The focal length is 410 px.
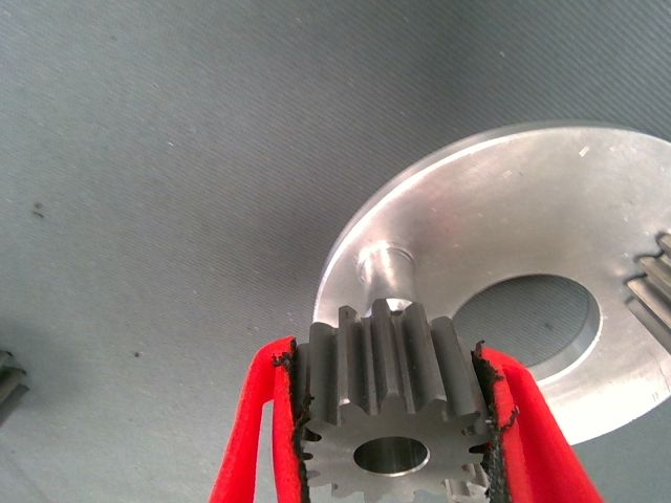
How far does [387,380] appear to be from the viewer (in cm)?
7.4

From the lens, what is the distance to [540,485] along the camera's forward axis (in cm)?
6.6

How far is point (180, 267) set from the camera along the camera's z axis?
130 mm

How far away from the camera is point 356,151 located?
0.363ft

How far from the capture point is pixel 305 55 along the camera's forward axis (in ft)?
0.322

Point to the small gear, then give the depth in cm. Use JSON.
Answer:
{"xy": [391, 393], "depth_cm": 7.2}

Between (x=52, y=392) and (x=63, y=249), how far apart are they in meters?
0.072

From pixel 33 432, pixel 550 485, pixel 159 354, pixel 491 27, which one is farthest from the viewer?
pixel 33 432

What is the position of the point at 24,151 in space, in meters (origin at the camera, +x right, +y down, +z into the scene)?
(-0.087, -0.029, 0.110)

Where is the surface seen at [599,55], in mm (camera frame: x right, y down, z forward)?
(62, -49, 99)

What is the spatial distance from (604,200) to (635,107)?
2.5cm

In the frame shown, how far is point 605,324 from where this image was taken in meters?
0.134

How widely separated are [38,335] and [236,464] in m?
0.122

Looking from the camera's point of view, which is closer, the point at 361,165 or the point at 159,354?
the point at 361,165

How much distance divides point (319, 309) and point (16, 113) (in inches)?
3.86

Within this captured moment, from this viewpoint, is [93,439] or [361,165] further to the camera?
[93,439]

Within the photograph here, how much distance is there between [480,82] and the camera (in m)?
0.102

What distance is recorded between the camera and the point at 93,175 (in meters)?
0.114
